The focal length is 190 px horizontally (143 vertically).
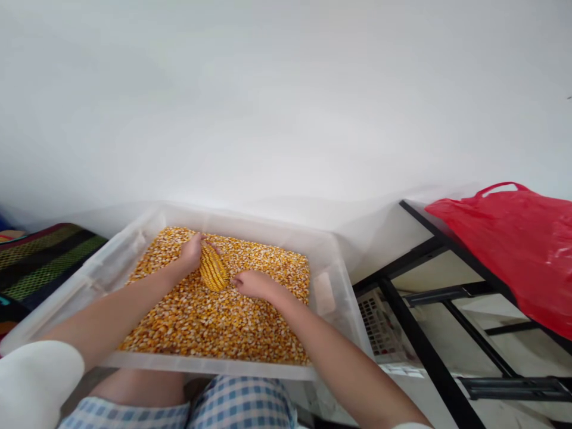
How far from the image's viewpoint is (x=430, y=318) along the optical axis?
0.852 meters

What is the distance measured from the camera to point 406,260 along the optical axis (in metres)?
0.500

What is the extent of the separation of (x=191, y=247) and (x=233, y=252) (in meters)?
0.145

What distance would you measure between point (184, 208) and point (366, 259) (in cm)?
65.1

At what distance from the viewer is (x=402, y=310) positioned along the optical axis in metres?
0.469

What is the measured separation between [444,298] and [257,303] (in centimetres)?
40.8

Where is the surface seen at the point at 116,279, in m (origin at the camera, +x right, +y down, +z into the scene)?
(-0.349, 0.176, 0.355)

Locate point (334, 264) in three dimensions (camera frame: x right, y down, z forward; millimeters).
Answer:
(117, 161, 476)

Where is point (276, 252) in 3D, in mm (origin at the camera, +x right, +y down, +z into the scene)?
(-31, 157, 581)

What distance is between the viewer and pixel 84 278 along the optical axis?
0.270 metres

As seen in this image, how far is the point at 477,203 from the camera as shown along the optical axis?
336 mm

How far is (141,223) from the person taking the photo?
0.380 metres

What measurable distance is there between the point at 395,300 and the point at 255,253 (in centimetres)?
38.5

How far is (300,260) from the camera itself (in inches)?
23.94

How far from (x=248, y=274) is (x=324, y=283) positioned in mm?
215

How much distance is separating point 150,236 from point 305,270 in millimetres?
449

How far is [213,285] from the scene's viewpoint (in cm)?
44.1

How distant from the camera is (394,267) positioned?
0.525 metres
